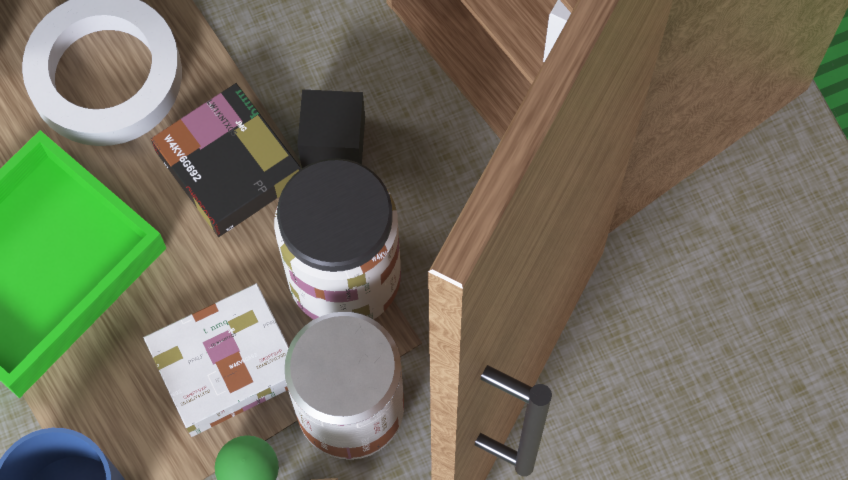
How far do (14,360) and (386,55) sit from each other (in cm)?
35.0

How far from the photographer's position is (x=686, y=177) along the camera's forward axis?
4.072 feet

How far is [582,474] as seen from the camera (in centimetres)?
116.8

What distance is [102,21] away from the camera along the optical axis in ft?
4.161

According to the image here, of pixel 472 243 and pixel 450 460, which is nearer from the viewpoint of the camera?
pixel 472 243

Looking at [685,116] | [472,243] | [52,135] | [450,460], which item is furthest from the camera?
[52,135]

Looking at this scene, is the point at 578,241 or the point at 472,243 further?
the point at 578,241

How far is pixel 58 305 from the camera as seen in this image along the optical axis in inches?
47.47

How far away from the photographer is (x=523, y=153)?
63.8cm

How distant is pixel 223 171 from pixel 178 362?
143mm

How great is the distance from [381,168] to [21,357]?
0.289 meters

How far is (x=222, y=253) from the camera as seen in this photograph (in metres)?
1.221

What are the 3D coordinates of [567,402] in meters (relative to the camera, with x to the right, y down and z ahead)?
(0.100, 0.113, 1.185)

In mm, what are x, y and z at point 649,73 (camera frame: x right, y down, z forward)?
(121, -90, 919)

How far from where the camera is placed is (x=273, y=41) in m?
1.280

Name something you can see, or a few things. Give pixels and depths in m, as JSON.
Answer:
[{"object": "can", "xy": [345, 384], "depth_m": 1.075}, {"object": "box", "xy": [221, 359], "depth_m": 1.165}]

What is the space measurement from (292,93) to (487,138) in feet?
0.487

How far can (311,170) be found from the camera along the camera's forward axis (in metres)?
1.100
